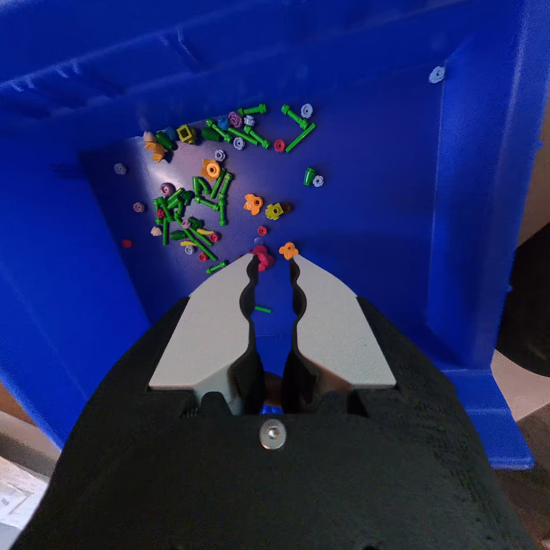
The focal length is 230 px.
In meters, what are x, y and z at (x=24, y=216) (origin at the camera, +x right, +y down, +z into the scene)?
(-0.158, -0.037, 0.146)

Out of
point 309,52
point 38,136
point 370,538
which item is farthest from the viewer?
point 38,136

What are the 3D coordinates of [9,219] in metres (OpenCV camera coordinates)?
(-0.160, -0.033, 0.139)

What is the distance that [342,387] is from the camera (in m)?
0.06

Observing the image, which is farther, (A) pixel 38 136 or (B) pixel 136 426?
(A) pixel 38 136

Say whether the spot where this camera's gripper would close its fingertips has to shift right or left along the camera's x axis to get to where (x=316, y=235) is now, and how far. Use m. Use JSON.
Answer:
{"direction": "right", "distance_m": 0.033}

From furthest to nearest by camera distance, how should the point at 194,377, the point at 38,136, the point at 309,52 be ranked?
the point at 38,136 → the point at 309,52 → the point at 194,377

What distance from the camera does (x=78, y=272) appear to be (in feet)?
0.57

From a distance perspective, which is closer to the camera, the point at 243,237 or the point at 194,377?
the point at 194,377

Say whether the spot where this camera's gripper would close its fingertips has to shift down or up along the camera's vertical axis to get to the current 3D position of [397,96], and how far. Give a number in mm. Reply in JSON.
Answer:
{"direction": "up", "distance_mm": 101}

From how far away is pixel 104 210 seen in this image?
19.4 cm

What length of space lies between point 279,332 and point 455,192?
17.1 centimetres

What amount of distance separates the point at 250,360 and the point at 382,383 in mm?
38

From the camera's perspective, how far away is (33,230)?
0.490 feet

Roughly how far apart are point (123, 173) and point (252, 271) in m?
0.14

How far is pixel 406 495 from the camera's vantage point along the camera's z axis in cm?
4.1

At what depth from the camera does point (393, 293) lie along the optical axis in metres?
0.19

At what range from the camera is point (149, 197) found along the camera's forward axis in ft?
0.61

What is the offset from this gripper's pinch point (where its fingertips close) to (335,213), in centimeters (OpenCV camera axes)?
(4.6, -3.6, 3.0)

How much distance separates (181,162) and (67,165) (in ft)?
0.28

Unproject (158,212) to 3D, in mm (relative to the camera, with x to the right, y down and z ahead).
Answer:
(-92, -49, 182)

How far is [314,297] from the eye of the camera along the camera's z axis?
94 millimetres

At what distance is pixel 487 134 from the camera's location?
11.6 centimetres

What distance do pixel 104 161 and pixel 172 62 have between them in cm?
11.8

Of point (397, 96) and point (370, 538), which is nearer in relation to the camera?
point (370, 538)

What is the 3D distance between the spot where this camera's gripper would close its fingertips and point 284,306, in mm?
76

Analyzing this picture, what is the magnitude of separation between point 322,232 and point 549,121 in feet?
0.49
